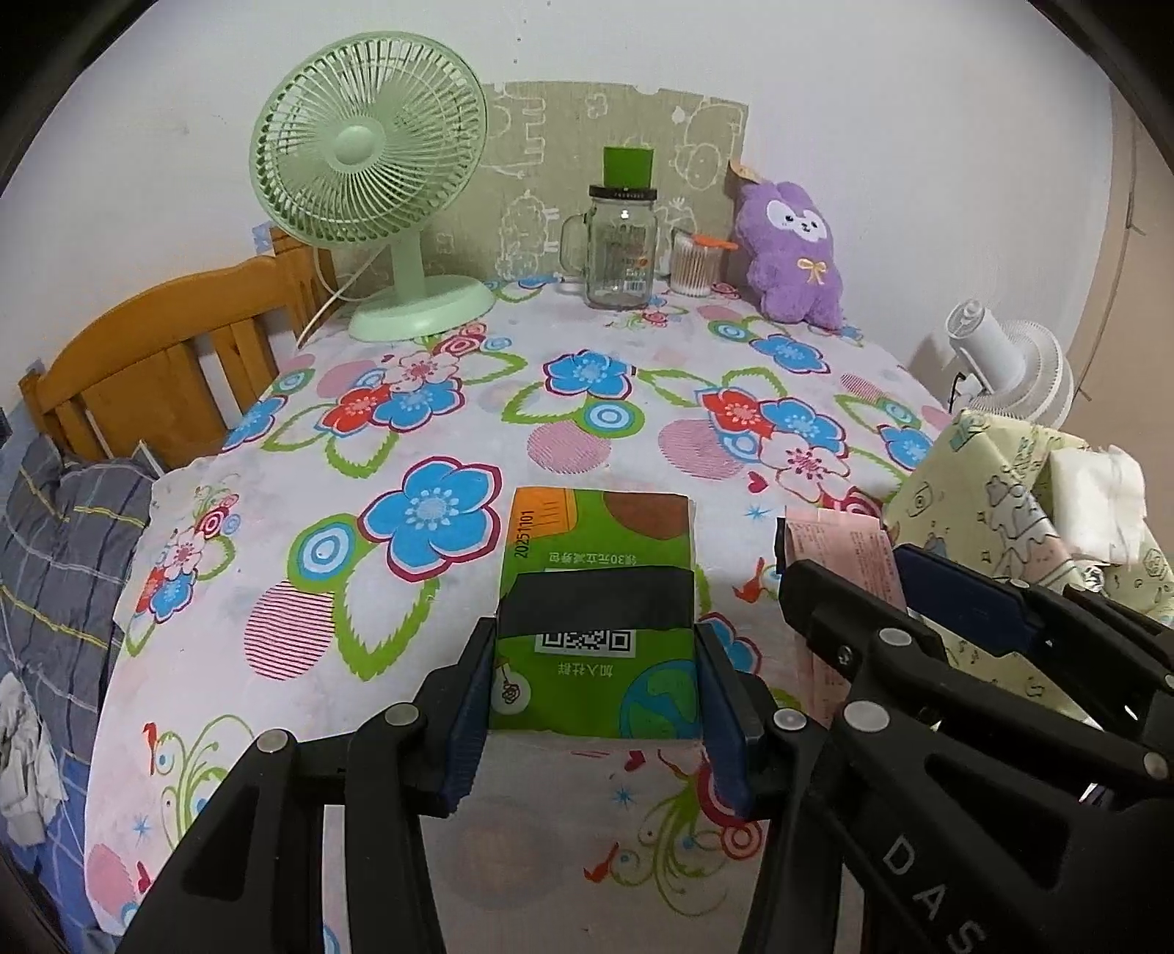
Input: Thinking about their actual sizes, which is smaller, the purple plush bunny or the green tissue pack?
Output: green tissue pack
Input: In terms of the image's left and right, which way does the purple plush bunny go to reach the green tissue pack?
Output: left
Input: Compared with the green tissue pack, is the purple plush bunny farther from the camera or closer to it?
Output: farther
Input: In the image, does the purple plush bunny appear up or down from the green tissue pack?
Output: up
